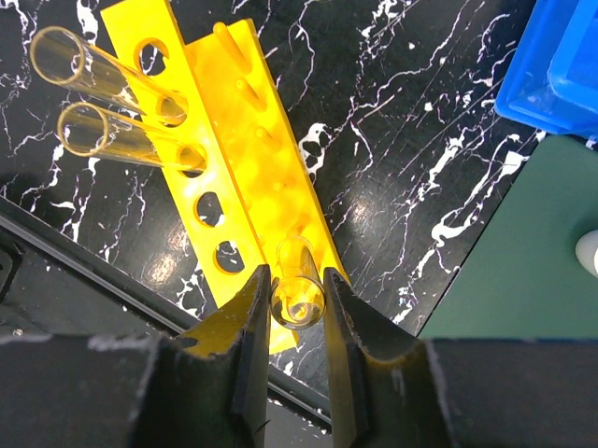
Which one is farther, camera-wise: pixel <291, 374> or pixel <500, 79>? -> pixel <291, 374>
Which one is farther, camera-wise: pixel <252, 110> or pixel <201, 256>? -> pixel <252, 110>
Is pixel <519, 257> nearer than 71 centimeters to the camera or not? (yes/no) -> yes
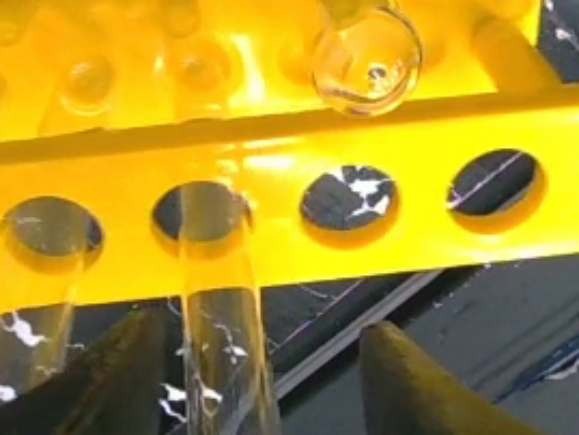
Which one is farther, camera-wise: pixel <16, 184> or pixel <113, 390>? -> pixel <16, 184>
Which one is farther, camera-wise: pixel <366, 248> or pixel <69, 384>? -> pixel <366, 248>
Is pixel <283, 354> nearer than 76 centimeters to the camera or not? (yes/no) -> yes
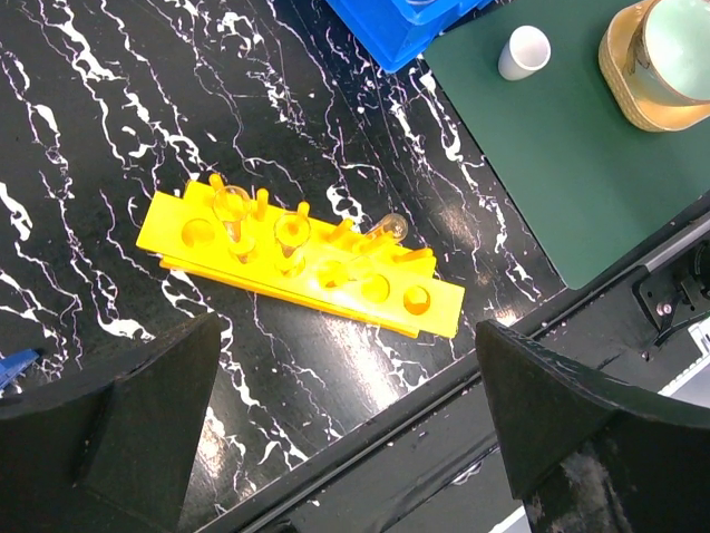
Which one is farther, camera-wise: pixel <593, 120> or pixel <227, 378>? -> pixel <593, 120>
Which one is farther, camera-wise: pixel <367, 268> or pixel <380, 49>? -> pixel <380, 49>
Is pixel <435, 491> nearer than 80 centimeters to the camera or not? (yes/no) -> yes
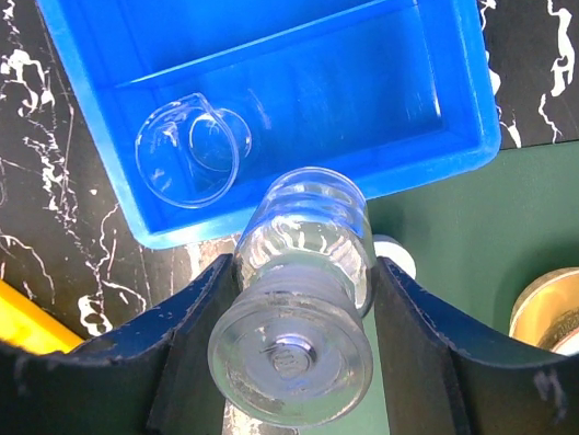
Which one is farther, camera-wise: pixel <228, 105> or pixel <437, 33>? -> pixel <228, 105>
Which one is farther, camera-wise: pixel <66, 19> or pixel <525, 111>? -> pixel <525, 111>
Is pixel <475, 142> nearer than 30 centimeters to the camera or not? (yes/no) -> yes
